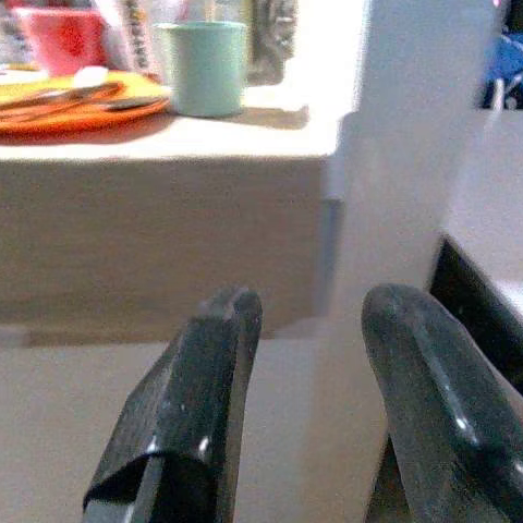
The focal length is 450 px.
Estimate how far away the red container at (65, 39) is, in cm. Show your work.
True size ≈ 10.2 cm
Edges: (27, 42), (104, 38)
Size in the image = sqrt((104 - 27)^2 + (42 - 38)^2) = 77 px
Distance = focal length * true size / size in the image = 450 * 10.2 / 77 = 59.6 cm
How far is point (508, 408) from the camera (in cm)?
6.1
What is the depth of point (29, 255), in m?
0.360
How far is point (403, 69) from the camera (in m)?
0.314
